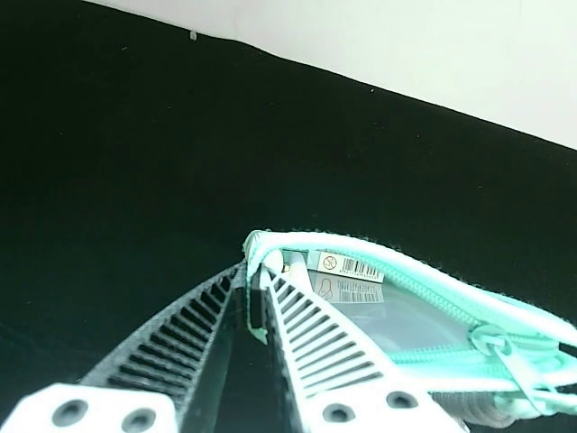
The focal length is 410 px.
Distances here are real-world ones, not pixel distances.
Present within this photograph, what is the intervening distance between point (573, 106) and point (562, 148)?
0.124 ft

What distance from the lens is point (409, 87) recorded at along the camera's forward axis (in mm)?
321

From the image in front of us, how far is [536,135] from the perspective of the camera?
330 millimetres

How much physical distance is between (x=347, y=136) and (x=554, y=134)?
0.173 m

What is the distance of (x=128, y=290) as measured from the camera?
0.264 meters

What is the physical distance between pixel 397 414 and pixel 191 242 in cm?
22.0

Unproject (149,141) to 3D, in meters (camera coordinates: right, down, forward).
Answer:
(-0.099, -0.054, 0.288)

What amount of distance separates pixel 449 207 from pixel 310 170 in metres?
0.110

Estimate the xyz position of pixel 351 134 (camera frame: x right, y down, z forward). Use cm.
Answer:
(4.8, -6.4, 31.1)

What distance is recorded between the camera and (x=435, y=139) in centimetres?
31.9

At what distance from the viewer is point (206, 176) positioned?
289 millimetres

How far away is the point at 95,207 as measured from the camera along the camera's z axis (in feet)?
0.896

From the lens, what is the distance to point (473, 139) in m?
0.323

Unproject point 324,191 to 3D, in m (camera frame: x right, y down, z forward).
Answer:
(0.026, -0.019, 0.299)

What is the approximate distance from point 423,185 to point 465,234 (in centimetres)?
4.8

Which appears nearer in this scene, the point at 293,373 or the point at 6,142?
the point at 293,373

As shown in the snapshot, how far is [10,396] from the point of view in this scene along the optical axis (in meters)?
0.241

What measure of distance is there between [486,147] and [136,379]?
1.036ft

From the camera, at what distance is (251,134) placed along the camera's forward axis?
0.985ft

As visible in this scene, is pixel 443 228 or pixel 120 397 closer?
pixel 120 397
